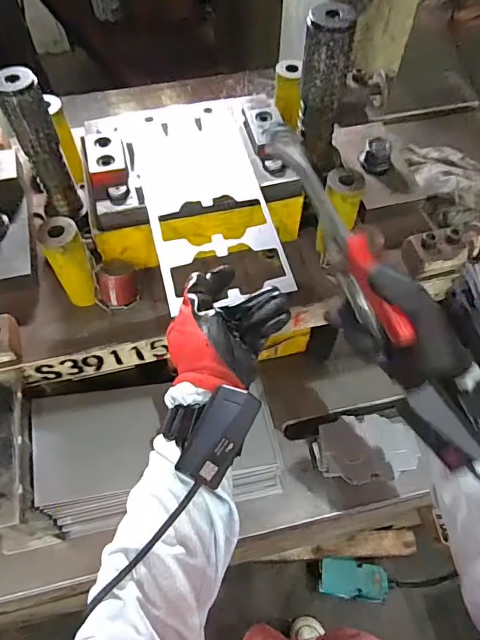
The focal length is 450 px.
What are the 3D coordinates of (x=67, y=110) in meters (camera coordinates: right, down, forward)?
(-0.456, -0.541, 1.312)

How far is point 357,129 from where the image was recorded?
64.9 cm

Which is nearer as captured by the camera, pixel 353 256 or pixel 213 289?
pixel 353 256

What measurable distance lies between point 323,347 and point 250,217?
7.79 inches

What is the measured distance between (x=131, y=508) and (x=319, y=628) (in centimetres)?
113.8

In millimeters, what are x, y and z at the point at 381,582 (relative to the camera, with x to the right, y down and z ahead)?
(397, 733, 1156)

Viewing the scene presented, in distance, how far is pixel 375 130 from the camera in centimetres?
63.6

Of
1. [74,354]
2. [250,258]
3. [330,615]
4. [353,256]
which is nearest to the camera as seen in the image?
[353,256]

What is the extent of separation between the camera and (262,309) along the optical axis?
1.330 feet

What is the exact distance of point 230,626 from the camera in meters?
1.148

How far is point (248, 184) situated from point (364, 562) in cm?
111.5

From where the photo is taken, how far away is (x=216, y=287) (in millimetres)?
462

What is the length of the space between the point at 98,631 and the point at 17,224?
47.6 cm

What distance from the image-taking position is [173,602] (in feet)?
0.919

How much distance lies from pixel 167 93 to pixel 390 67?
63.3 centimetres

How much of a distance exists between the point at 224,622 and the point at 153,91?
1509mm

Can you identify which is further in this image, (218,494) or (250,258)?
(250,258)

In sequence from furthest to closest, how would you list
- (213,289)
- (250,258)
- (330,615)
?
(330,615), (250,258), (213,289)

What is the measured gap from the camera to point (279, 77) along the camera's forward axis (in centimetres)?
62.9

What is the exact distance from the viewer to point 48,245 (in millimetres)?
460

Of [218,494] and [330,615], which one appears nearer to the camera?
[218,494]

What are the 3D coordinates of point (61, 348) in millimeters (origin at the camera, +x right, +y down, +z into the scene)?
(-201, 35, 515)

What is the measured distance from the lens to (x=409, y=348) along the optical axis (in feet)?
1.157
